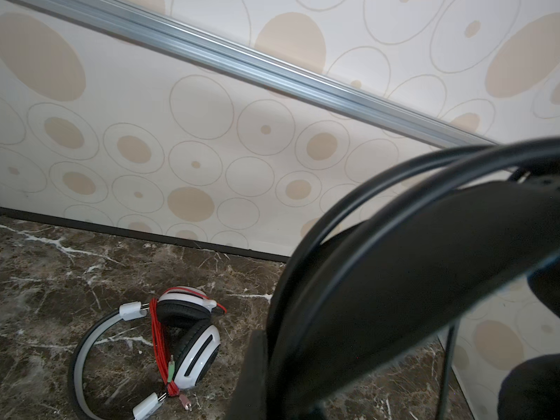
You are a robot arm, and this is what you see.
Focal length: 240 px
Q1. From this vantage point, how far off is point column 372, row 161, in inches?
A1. 18.9

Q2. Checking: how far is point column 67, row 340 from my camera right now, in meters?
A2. 0.387

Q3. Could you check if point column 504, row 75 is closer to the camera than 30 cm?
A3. No

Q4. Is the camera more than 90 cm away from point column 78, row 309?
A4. No

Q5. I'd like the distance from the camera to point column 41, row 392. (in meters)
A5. 0.342

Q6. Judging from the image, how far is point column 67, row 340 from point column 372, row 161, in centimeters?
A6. 63.0

